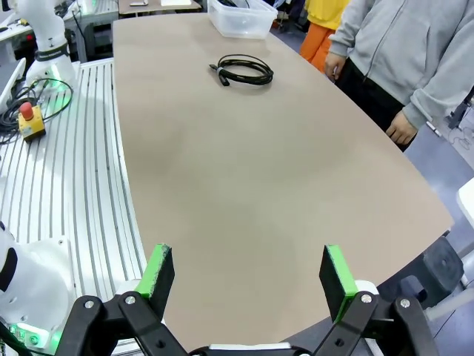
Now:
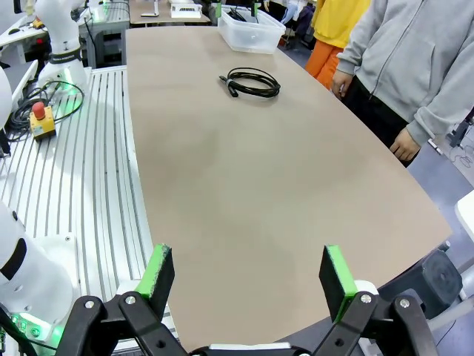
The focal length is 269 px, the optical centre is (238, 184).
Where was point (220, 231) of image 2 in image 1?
[213, 230]
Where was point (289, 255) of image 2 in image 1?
[286, 253]
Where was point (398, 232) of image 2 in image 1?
[399, 223]
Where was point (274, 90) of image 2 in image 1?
[267, 77]
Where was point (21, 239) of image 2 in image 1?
[11, 249]
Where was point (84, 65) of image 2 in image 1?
[73, 60]
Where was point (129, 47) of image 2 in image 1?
[117, 39]
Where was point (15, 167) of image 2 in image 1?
[6, 170]
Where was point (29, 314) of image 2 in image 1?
[26, 324]
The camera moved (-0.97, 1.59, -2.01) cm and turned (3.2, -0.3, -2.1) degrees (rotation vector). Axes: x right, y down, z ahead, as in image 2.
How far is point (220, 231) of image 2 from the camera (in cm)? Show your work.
In image 1: (213, 230)
Lens distortion: small
With the camera's turn undone = (213, 230) rotated by (-3.2, 0.3, 2.1) degrees = (212, 245)
Parallax in y = 245 − 231 = 14 px
Pixels from centre = 245 − 184 = 61 px
Depth = (focal length × move down − pixels from centre × move ahead) ÷ parallax = (269 × 1.59 − 61 × (-2.01)) ÷ 14 = (427.71 − (-122.61)) ÷ 14 = 550.32 ÷ 14 = 39.3 cm
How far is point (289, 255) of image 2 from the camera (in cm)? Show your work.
In image 1: (286, 253)
Lens distortion: small
With the camera's turn undone = (286, 253) rotated by (-3.2, 0.3, 2.1) degrees = (285, 271)
Parallax in y = 271 − 255 = 16 px
Pixels from centre = 271 − 184 = 87 px
Depth = (focal length × move down − pixels from centre × move ahead) ÷ parallax = (269 × 1.59 − 87 × (-2.01)) ÷ 16 = (427.71 − (-174.87)) ÷ 16 = 602.58 ÷ 16 = 37.7 cm
